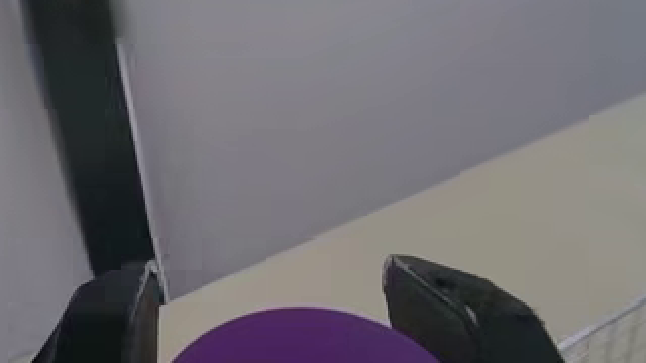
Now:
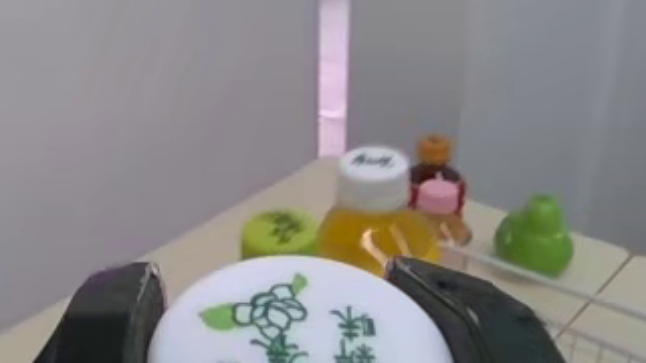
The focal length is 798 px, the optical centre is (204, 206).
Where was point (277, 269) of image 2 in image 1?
moved
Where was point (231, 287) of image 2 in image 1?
moved
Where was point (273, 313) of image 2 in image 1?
moved
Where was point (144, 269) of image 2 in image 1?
on the gripper
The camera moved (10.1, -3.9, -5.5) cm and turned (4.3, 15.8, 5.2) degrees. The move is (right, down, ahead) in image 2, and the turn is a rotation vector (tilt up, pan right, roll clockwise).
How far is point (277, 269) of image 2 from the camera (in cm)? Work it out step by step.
Same point in image 1: it moved, so can't triangulate
Estimated depth ≈ 8.9 cm
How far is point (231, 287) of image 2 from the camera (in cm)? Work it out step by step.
Same point in image 1: it moved, so can't triangulate
Estimated depth ≈ 8.7 cm
